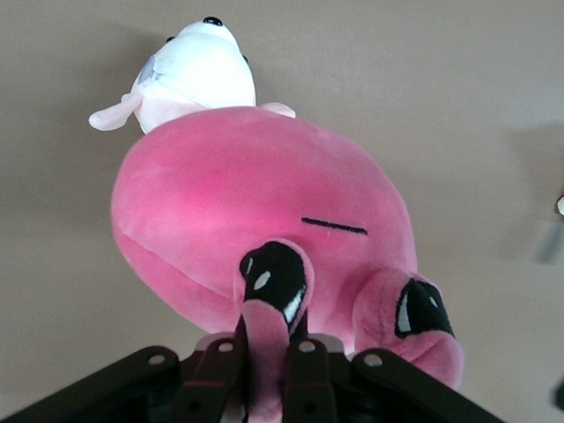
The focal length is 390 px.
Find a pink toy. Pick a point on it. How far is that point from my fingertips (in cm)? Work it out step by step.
Where the fingertips would meet: pixel (275, 332), depth ≈ 16.4 cm
Pink toy: pixel (253, 214), depth ≈ 18.1 cm
Forward = object depth - fingertip depth = 18.1 - 16.4 = 1.7 cm
Right of the fingertips ≈ -1.1 cm
Down from the fingertips ≈ -4.8 cm
Straight-line distance = sqrt(forward^2 + right^2 + down^2) = sqrt(1.7^2 + (-1.1)^2 + (-4.8)^2) = 5.2 cm
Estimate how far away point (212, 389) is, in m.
0.091
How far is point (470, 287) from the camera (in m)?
0.716
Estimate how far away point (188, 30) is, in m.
0.316
